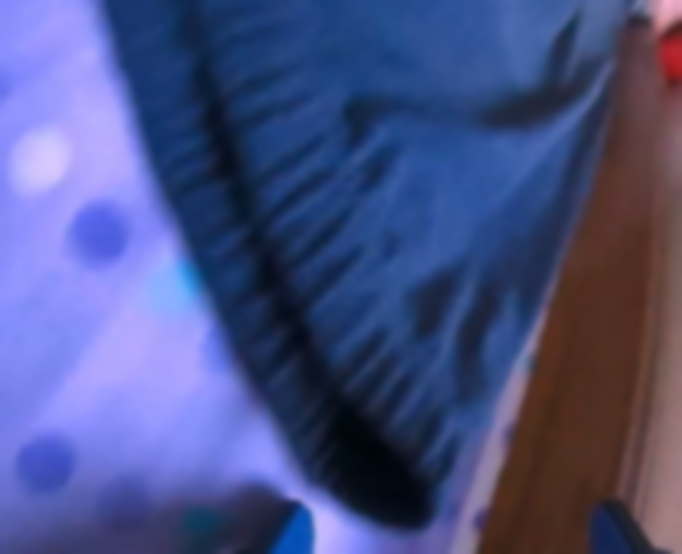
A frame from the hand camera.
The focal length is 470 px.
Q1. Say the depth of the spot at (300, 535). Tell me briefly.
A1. 10.5 centimeters or so.

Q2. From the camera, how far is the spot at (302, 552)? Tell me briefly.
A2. 10.3 centimeters from the camera.

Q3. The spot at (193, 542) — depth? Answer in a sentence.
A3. The depth is 9.6 centimeters.

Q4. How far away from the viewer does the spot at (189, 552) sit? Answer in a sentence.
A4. It's roughly 9.5 centimeters from the lens.

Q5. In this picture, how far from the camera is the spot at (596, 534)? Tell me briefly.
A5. 8.5 centimeters, roughly.

